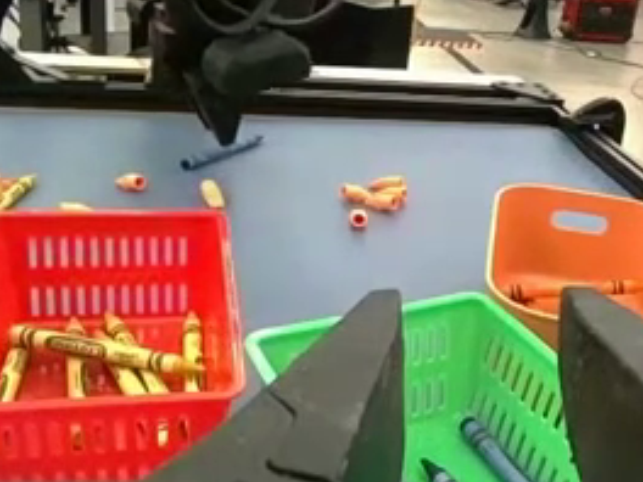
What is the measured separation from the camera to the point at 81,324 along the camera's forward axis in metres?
0.401

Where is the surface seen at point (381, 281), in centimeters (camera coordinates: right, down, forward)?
(3.7, 2.4, 47.2)

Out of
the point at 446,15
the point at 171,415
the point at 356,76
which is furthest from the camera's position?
the point at 446,15

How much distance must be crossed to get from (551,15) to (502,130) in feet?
15.817

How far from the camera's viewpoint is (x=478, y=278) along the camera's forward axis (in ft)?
1.582

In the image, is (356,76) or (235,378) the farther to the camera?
(356,76)

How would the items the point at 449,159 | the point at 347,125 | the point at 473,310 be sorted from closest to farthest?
the point at 473,310
the point at 449,159
the point at 347,125

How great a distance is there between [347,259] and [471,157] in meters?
0.236

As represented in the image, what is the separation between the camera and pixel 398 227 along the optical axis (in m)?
0.542

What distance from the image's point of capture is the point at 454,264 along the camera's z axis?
49.8cm

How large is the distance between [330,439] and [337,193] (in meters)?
0.526

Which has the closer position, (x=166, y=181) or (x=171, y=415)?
(x=171, y=415)

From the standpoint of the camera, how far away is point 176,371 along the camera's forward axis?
1.199 ft

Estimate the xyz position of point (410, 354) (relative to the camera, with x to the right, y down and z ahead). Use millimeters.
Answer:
(39, 48, 336)

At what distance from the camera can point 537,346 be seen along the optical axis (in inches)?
12.27

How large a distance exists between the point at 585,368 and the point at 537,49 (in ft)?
16.636

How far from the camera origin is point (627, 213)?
44.8cm

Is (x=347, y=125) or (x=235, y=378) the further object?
(x=347, y=125)

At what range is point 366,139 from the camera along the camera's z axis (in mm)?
705

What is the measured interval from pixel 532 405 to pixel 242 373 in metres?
0.117

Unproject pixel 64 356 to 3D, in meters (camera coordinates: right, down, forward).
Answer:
(-0.117, 0.053, 0.379)

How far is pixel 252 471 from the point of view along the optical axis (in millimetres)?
62

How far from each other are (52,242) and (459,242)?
0.848 ft
